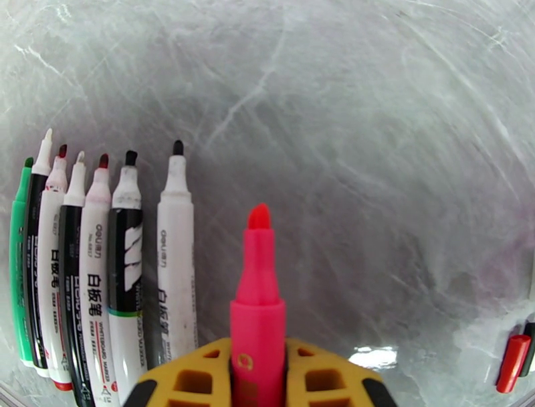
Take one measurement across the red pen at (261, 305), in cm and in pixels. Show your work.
True size ≈ 1.4 cm
Opposite edges: (231, 305), (285, 305)
Apparent size = 285 − 231 = 54 px
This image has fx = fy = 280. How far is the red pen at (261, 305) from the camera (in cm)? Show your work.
Distance = focal length × true size ÷ apparent size = 280 × 1.4 ÷ 54 = 7.3 cm
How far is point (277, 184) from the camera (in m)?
0.12
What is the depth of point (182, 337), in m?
0.10
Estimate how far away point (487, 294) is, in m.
0.11
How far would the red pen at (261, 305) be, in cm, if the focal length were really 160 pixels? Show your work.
Distance = focal length × true size ÷ apparent size = 160 × 1.4 ÷ 54 = 4.1 cm
